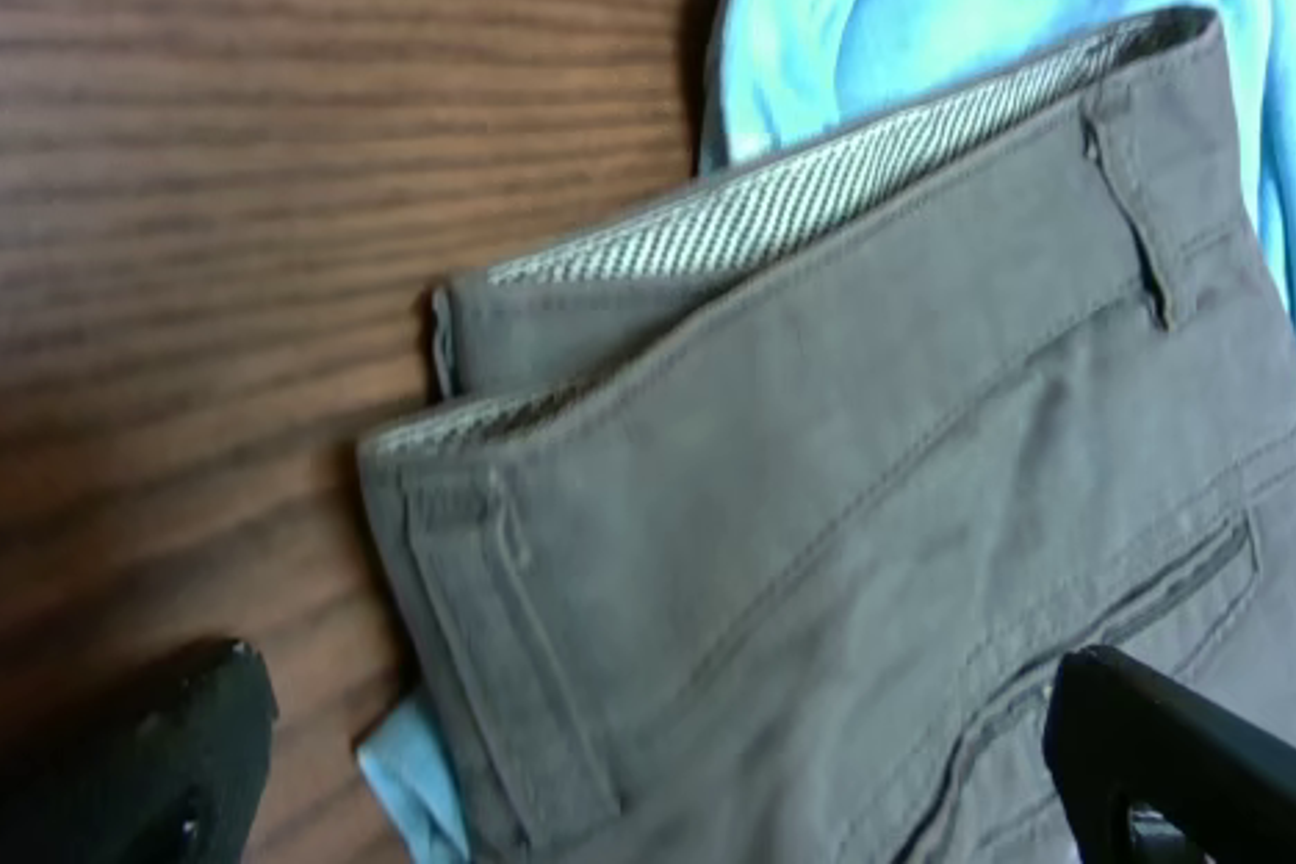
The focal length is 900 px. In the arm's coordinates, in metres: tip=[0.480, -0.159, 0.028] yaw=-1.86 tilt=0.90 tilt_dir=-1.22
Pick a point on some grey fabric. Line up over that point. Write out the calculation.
Grey fabric: at (851, 466)
Spot straight below the gripper: (572, 665)
Gap right in the picture: about 0.050 m
Gap up in the picture: about 0.021 m
Picture right, in the arm's axes = (cos(yaw), sin(yaw)) = (cos(-1.86), sin(-1.86)) = (-0.285, -0.958)
Picture up, in the arm's axes = (-sin(yaw), cos(yaw)) = (0.958, -0.285)
Move = gap right * picture right + gap up * picture up = 0.050 * (-0.285, -0.958) + 0.021 * (0.958, -0.285) = (0.006, -0.054) m
Goal = tip + move = (0.480, -0.159) + (0.006, -0.054) = (0.486, -0.213) m
Distance to move = sqrt(0.006^2 + (-0.054)^2) = 0.054 m
Lined up already (within 0.02 m)? 0.054 >= 0.02, so no
